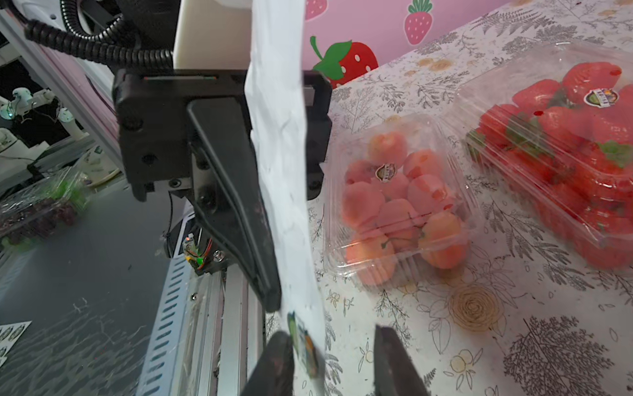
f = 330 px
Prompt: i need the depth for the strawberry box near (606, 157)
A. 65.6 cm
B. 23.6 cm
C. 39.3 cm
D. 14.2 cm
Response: B

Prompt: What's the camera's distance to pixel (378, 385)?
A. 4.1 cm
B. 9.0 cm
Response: B

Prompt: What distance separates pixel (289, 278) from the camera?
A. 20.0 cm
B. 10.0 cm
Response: B

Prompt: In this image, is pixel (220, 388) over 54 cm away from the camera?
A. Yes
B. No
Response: B

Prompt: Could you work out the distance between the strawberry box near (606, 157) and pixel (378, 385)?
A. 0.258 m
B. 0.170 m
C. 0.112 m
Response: A

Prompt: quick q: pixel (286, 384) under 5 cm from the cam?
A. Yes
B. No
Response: B

